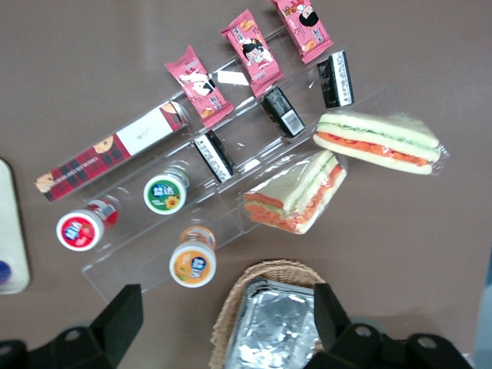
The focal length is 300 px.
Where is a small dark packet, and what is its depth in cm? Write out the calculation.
Position in the image: (277, 107)
Opposite edges: (268, 92), (296, 135)
Apparent size = √((296 - 268)² + (135 - 92)²) = 51 px
Physical size ≈ 7.2 cm
Distance from the camera = focal length × physical size / apparent size = 300 × 7.2 / 51 = 42.4 cm
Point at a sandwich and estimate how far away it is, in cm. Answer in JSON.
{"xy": [287, 203], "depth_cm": 32.7}
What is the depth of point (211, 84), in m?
0.479
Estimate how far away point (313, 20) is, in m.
0.474
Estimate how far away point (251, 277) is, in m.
0.560
